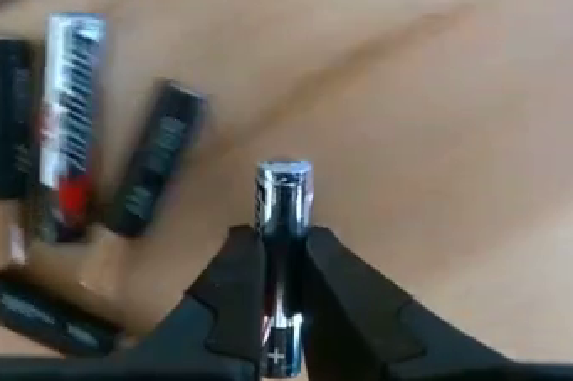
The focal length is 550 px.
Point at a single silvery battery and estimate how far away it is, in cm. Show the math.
Pixel: (283, 230)
Edge pixels: (277, 378), (285, 162)
Size in the image = √((285 - 277)² + (378 - 162)²) = 216 px
True size ≈ 4.0 cm
Depth = focal length × true size / size in the image = 550 × 4.0 / 216 = 10.2 cm
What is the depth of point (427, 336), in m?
0.06
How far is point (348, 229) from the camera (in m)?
0.12
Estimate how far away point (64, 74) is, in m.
0.10
